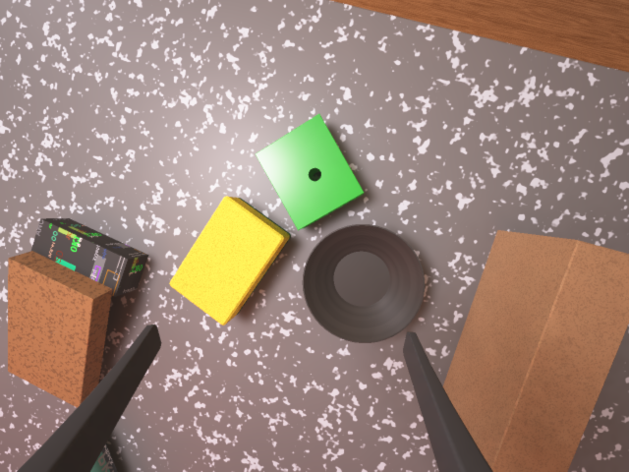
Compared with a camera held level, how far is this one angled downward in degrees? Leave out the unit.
81
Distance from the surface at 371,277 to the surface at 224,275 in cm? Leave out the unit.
15
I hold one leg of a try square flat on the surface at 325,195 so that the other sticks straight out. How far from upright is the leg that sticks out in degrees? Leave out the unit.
0
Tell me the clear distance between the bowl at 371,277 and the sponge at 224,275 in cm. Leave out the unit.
3
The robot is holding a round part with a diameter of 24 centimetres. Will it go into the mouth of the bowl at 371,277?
No.
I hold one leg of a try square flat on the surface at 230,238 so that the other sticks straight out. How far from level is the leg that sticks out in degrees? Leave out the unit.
90
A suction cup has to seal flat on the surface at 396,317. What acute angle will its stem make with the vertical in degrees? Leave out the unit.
42
